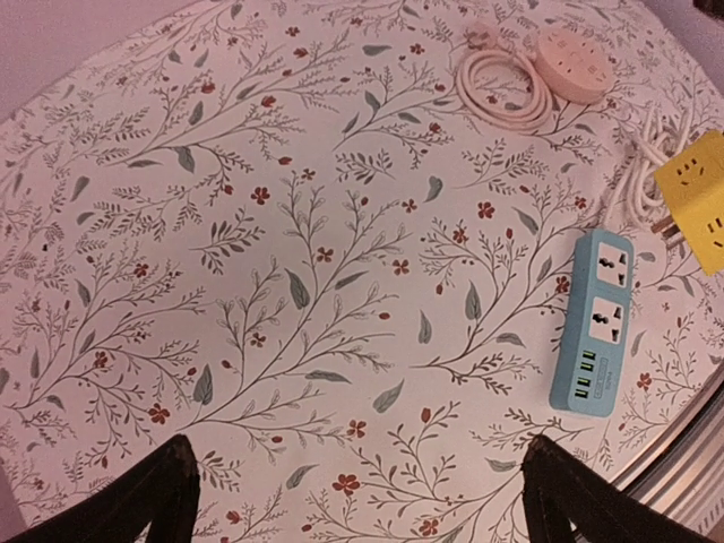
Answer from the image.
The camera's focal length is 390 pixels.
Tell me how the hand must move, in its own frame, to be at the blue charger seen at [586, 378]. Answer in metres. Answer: right by 0.179, then down by 0.102, then forward by 0.136
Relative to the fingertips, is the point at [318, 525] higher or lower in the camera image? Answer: lower
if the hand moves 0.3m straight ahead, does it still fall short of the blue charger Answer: no
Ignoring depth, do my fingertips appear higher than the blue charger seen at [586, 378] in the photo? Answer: no
